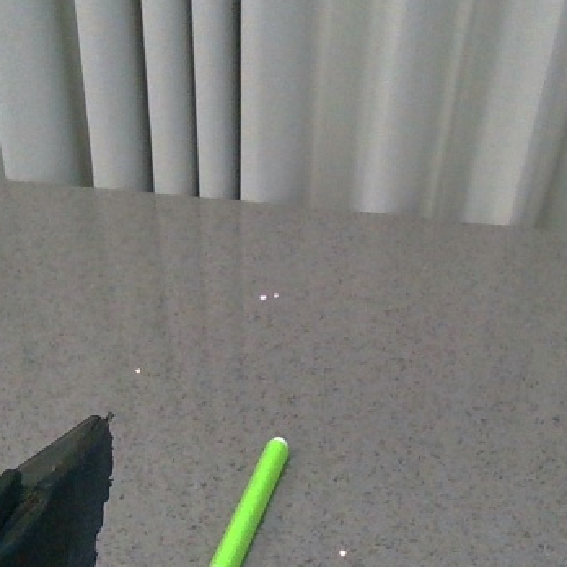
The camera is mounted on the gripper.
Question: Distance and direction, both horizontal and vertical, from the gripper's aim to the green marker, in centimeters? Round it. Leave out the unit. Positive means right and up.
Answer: (-5, -21)

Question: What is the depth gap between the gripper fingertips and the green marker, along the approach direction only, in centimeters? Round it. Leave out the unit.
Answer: 16

